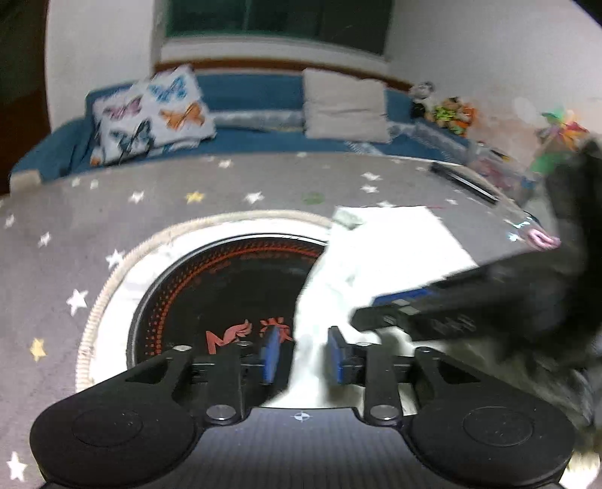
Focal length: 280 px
What's the range from the camera to the surface at x=222, y=41? A rough figure will do.
=> about 1.6 metres
Can you tell how far the surface at x=140, y=147 is from the camera? A rough figure will do.
=> about 1.1 metres
Tell me how far into the scene the surface at x=351, y=82 sits, measured from the camera. A rough figure will do.
=> about 1.5 metres
Need depth of the surface at x=293, y=107 from the camera. A rough figure will do.
=> about 1.6 metres
Please report the distance between the lens and the pale mint cotton garment near x=388, y=245. A rough figure will do.
=> about 0.3 metres
